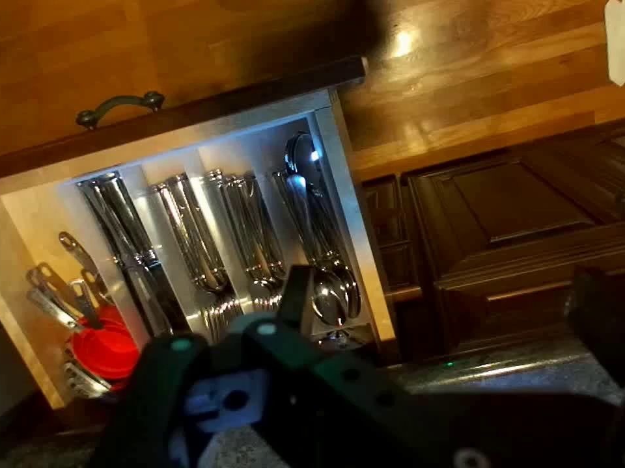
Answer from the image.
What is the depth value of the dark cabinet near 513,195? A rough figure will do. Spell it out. Thirty-two inches
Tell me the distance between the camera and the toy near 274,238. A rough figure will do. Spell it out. Not in the image
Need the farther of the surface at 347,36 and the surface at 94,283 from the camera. The surface at 347,36
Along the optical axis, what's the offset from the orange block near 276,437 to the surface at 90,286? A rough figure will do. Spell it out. Orange block not visible
